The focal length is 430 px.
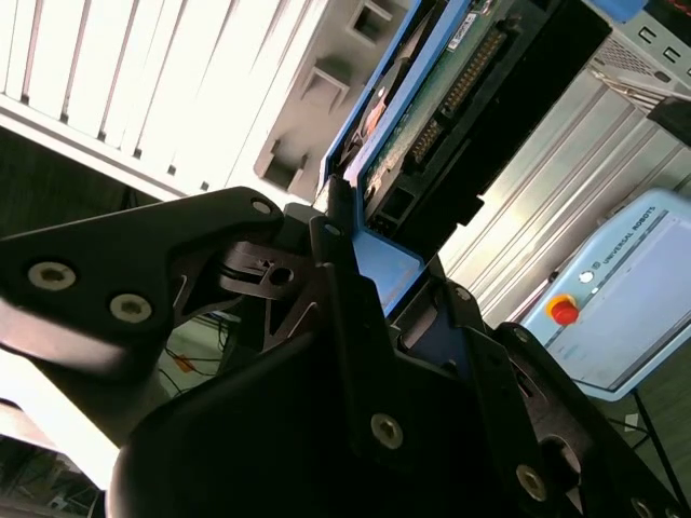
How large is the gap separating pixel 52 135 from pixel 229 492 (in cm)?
53.4

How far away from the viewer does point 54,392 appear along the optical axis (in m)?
0.06

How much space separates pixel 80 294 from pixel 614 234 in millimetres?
535

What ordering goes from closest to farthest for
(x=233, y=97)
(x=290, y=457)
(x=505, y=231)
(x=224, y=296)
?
(x=290, y=457)
(x=224, y=296)
(x=233, y=97)
(x=505, y=231)

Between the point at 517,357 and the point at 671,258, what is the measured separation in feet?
1.70

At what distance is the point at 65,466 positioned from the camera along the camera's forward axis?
2.01m

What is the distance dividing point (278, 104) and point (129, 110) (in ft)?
0.52

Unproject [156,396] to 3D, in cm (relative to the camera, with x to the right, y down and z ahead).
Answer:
(-3.1, 2.3, 7.1)

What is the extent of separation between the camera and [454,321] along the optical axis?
0.11 metres

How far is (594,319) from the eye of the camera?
547 mm

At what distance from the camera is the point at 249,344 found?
1236 millimetres

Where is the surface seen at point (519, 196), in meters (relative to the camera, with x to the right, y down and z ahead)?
(0.205, -0.069, 0.496)

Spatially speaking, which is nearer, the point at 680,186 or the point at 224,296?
the point at 224,296

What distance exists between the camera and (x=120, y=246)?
0.08 metres

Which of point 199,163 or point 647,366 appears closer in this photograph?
point 199,163

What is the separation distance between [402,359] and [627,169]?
50.8 cm

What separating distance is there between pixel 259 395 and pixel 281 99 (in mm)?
419

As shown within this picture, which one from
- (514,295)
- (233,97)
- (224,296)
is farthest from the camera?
(514,295)

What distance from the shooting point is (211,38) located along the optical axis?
0.41 metres

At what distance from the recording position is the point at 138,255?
0.259 feet

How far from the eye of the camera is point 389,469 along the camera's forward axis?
0.06 metres

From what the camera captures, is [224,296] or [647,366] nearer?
[224,296]

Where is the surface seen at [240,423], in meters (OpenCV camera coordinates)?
(-0.015, 0.025, 0.063)
